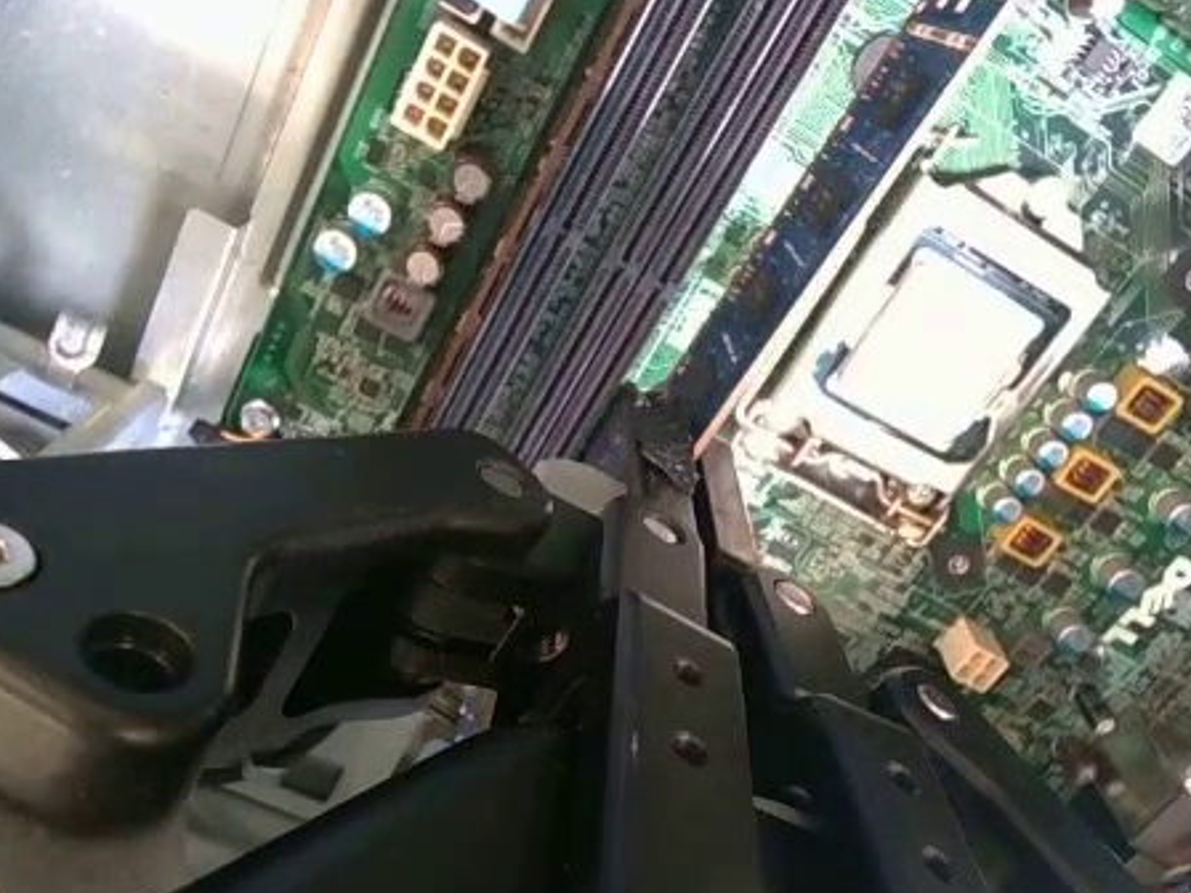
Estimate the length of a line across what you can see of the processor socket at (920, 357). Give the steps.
Physical size ≈ 6.7 cm
Edges: (819, 493), (1024, 219)
Size in the image = √((1024 - 819)² + (493 - 219)²) = 342 px
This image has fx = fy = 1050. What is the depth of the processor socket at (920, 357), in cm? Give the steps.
Depth = focal length · physical size / size in the image = 1050 · 6.7 / 342 = 20.6 cm
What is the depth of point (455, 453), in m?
0.116
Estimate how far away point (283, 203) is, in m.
0.208
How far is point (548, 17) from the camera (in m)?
0.179
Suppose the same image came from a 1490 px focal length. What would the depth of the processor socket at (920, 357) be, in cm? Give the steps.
Depth = focal length · physical size / size in the image = 1490 · 6.7 / 342 = 29.2 cm
